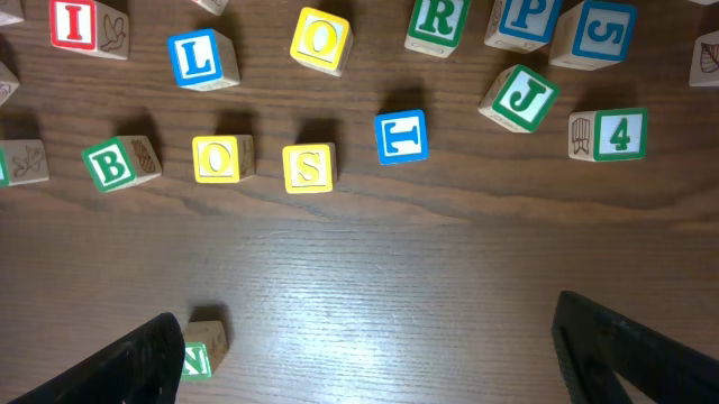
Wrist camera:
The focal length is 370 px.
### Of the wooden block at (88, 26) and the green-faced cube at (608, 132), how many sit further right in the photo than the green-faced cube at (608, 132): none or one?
none

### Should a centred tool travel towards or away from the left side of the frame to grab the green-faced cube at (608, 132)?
away from

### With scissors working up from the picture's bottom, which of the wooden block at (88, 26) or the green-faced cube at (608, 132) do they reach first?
the green-faced cube

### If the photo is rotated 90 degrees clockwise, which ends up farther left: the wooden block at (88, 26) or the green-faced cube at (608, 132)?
the green-faced cube

